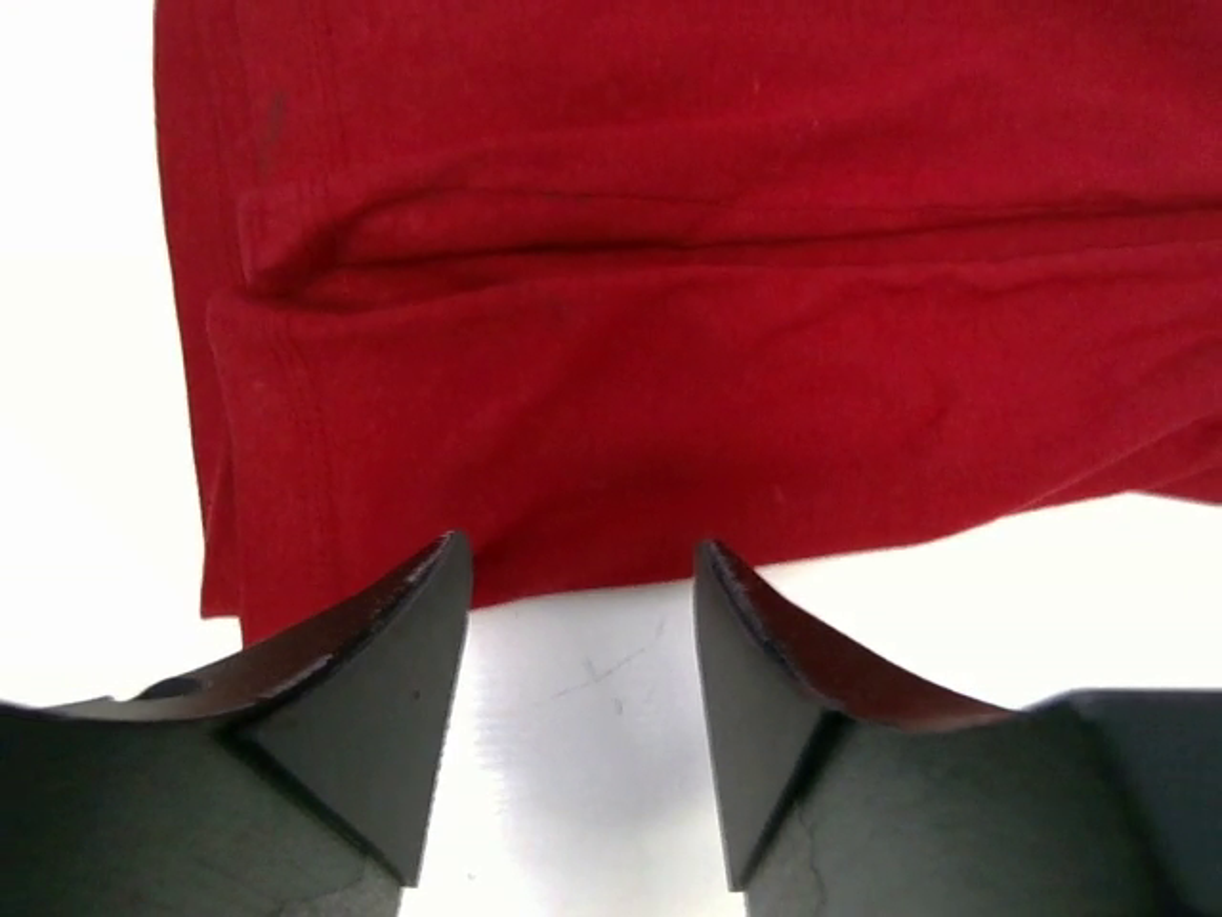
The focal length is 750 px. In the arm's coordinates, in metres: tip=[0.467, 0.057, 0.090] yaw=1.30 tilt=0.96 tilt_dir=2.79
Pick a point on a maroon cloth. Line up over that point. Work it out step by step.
Maroon cloth: pixel (587, 285)
Spot straight below the gripper: (564, 540)
Error right in the image ≈ 0.005 m
Error up in the image ≈ 0.074 m
Image right, in the arm's axes = (cos(yaw), sin(yaw)) = (cos(1.30), sin(1.30)) = (0.267, 0.964)
Image up, in the arm's axes = (-sin(yaw), cos(yaw)) = (-0.964, 0.267)
Move = error right × image right + error up × image up = 0.005 × (0.267, 0.964) + 0.074 × (-0.964, 0.267) = (-0.070, 0.025) m
New position = tip + move = (0.467, 0.057) + (-0.070, 0.025) = (0.397, 0.082) m
Length of the move = √((-0.070)² + 0.025²) = 0.074 m
Lined up already (within 0.02 m)? 0.074 ≥ 0.02, so no
